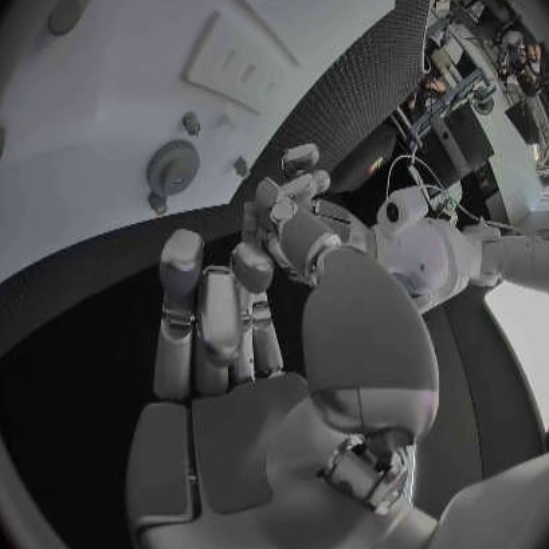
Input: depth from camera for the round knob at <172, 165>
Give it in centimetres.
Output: Close to 15.7 cm.
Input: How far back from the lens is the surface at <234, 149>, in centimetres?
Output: That's 22.7 cm.
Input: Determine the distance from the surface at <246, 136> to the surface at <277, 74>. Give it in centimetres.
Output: 8.2 cm
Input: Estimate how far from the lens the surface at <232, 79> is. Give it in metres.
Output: Roughly 0.129 m.
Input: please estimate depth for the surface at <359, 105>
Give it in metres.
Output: About 0.309 m.
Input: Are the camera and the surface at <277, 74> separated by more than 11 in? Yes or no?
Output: no
